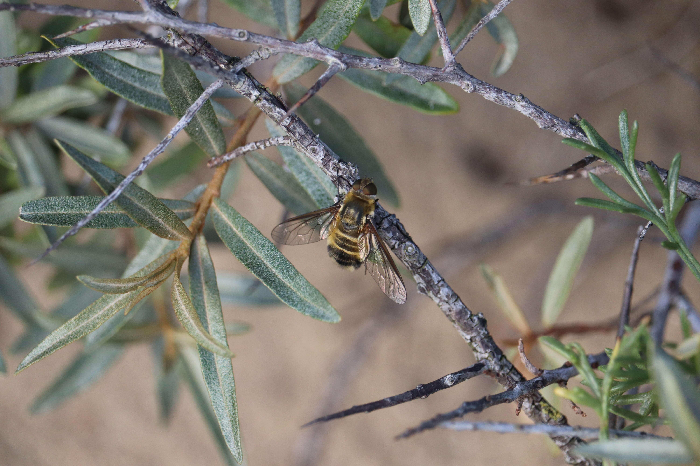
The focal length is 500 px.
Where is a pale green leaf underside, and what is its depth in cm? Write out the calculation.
Pixel: (269, 264)
Endpoints: (213, 208), (337, 321)
Size in pixels = √((337 − 213)² + (321 − 208)²) = 168 px
True size ≈ 2.3 cm
Depth = focal length × true size / size in pixels = 500 × 2.3 / 168 = 6.8 cm
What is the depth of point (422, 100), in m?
0.084
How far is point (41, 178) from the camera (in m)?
0.100
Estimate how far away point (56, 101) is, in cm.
9.6
